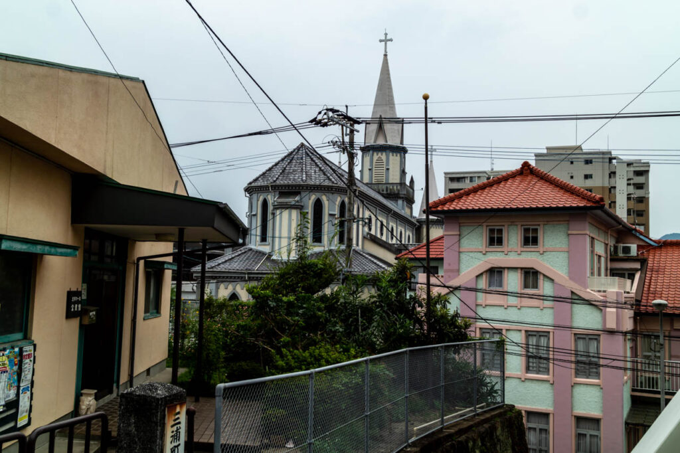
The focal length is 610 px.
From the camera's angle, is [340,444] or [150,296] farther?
[150,296]

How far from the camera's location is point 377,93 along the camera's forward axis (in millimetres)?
71562

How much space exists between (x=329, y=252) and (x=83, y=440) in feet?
30.3

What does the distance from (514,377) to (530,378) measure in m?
0.67

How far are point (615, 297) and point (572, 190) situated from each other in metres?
4.99

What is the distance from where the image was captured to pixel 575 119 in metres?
20.1

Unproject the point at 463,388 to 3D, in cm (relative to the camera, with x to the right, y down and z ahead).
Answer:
(269, 351, 1319)

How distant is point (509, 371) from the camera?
2734 centimetres

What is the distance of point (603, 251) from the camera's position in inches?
1180

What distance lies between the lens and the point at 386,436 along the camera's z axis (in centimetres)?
958

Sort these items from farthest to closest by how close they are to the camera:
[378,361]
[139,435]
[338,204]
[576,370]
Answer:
1. [338,204]
2. [576,370]
3. [378,361]
4. [139,435]

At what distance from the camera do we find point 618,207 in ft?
218

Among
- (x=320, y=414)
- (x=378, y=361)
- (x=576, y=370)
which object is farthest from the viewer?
(x=576, y=370)

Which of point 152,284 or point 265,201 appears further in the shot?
point 265,201

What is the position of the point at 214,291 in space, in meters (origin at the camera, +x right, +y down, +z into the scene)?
(-8.87, 4.63, 43.00)

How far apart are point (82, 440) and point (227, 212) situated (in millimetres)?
4550

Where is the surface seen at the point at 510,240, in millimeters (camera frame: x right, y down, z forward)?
(7864, 628, 28016)

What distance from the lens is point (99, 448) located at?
8883mm

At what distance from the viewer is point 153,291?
54.4 feet

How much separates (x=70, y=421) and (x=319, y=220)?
39434 millimetres

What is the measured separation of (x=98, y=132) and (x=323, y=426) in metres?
6.45

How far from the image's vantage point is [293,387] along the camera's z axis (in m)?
7.11

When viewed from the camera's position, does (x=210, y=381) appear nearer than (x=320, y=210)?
Yes
